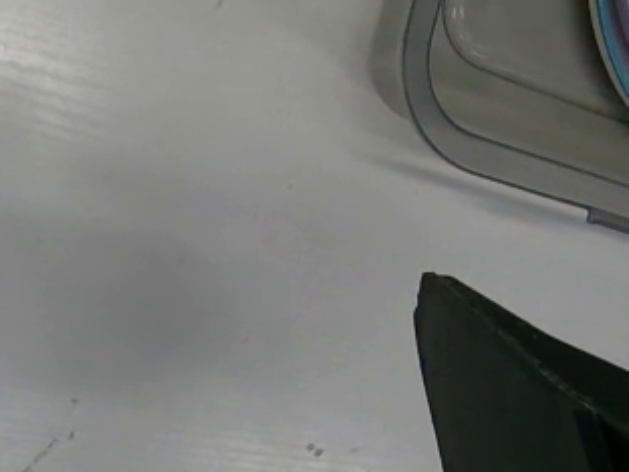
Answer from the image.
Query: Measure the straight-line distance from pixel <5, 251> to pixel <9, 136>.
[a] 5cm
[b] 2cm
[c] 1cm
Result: a
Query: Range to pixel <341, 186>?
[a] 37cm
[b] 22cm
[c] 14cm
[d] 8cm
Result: a
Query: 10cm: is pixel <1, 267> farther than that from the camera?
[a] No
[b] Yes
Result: b
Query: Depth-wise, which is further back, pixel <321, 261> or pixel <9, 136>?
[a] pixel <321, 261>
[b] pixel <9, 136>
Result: a
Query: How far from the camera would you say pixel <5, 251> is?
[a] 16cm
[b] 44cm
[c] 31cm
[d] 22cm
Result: c
